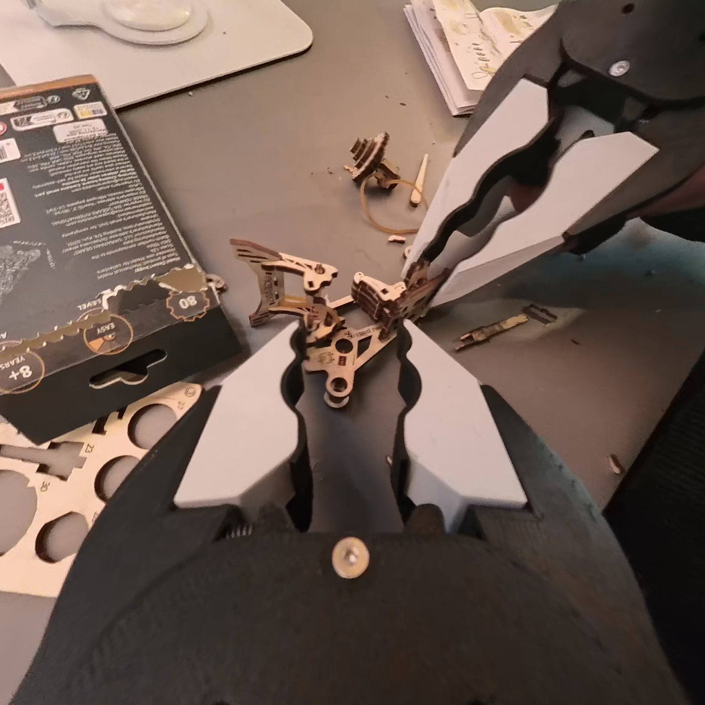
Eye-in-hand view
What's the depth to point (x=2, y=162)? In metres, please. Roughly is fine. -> 0.15 m
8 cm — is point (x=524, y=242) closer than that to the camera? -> no
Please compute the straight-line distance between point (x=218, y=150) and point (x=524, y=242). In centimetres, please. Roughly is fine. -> 21 cm
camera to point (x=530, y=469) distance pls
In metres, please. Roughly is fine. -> 0.07 m
